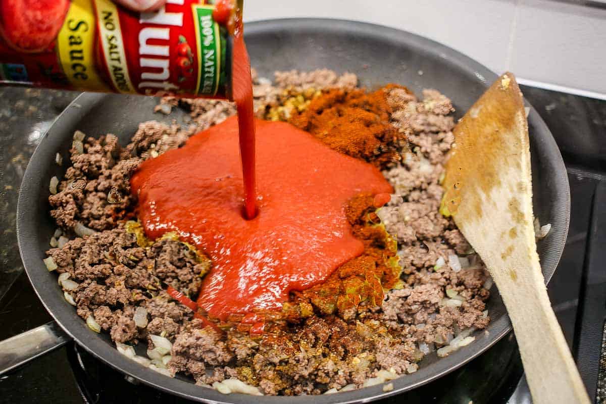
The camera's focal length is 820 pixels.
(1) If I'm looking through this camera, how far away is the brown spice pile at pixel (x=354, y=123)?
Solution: 48.9 cm
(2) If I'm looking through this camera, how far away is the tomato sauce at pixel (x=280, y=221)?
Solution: 44.1 cm
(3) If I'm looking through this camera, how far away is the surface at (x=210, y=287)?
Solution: 42.6 cm
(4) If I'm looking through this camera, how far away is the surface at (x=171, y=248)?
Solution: 42.9 cm
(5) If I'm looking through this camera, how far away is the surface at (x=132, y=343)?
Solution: 40.5 cm
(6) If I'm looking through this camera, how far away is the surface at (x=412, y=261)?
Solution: 44.1 cm
